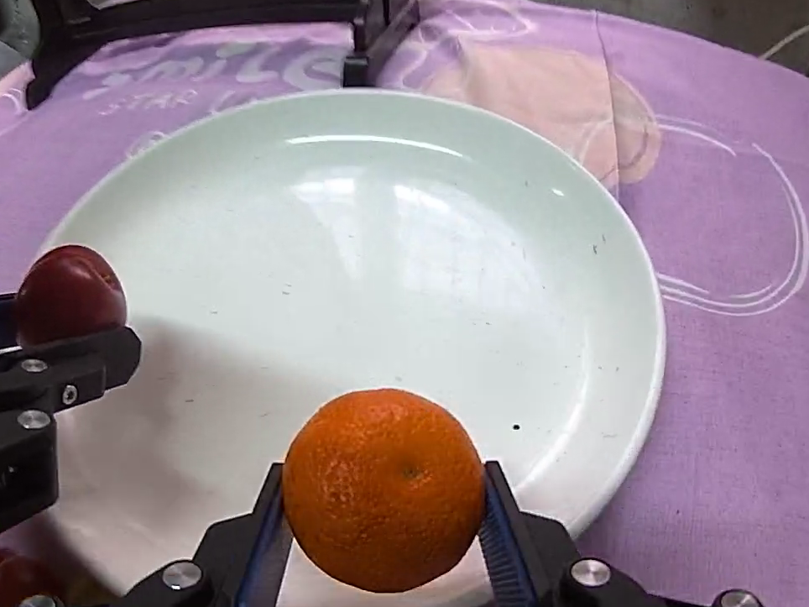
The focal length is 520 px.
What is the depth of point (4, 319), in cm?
13.7
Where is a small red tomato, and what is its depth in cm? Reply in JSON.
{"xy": [70, 292], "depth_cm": 13.3}
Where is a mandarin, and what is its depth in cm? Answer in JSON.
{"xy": [383, 473], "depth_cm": 9.4}
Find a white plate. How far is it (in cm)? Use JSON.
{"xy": [300, 250], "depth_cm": 22.2}
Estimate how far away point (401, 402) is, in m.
0.107
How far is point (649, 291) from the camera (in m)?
0.169
